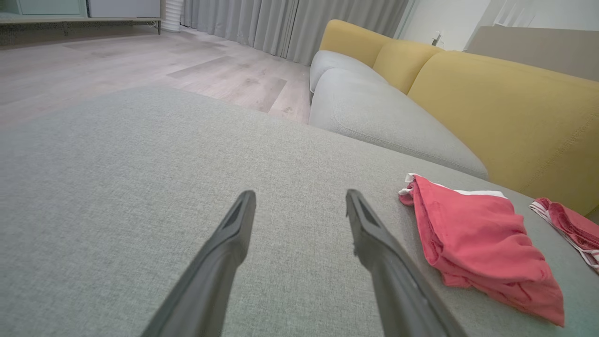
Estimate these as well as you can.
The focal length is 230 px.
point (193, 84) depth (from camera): 1.50 m.
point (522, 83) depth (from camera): 0.75 m.
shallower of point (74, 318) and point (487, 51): Point (74, 318).
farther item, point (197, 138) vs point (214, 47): Point (214, 47).
